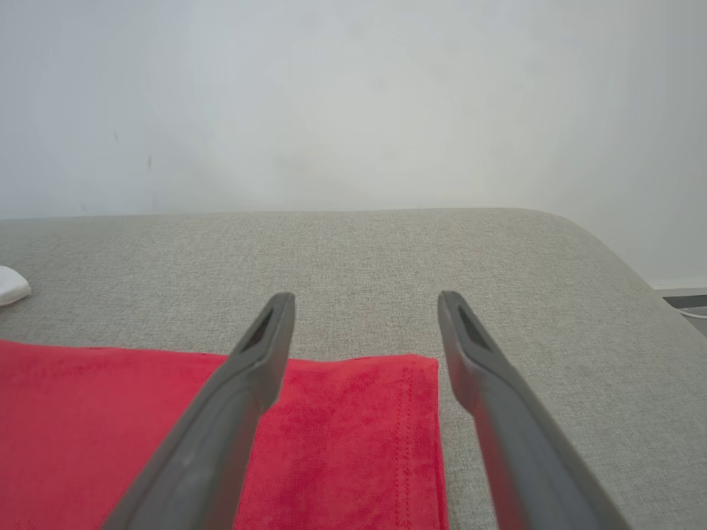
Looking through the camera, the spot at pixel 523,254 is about 31.2 cm away.
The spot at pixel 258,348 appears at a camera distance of 8.7 cm.
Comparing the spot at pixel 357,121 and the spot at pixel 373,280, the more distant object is the spot at pixel 357,121.
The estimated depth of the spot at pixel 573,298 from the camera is 26.4 cm.
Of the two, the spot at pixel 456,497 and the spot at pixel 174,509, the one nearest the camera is the spot at pixel 174,509.
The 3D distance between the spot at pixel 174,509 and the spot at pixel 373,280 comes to 21.8 cm.
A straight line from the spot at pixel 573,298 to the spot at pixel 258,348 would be 25.9 cm long.
